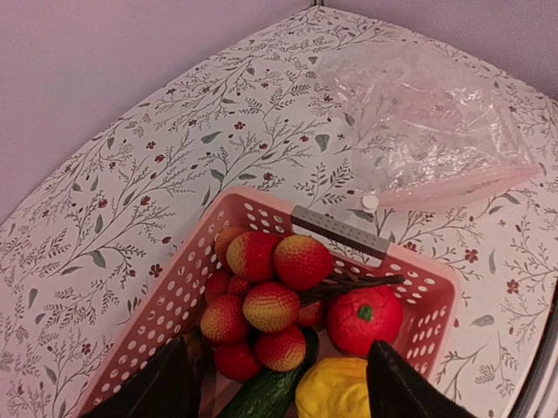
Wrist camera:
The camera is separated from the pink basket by 23.5 cm.
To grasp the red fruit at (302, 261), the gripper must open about 3.8 cm.
